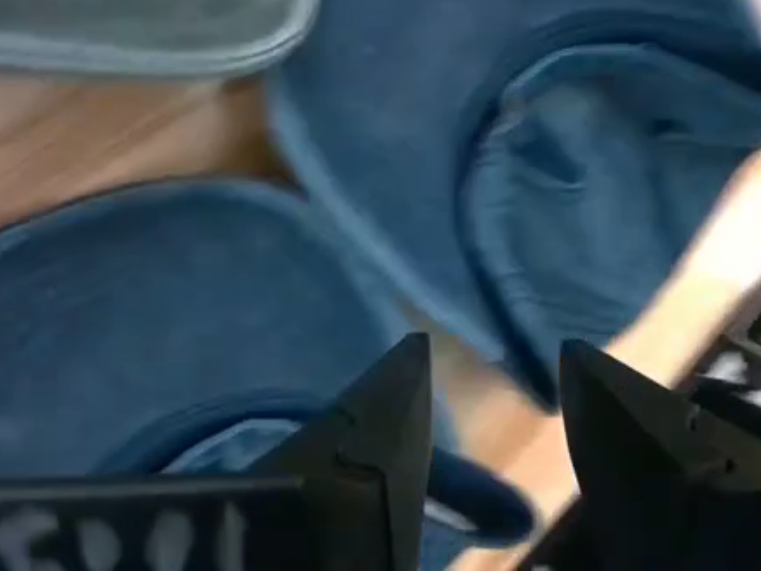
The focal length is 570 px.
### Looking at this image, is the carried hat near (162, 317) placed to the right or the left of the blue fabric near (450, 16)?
left

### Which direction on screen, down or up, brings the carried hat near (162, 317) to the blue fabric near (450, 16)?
up

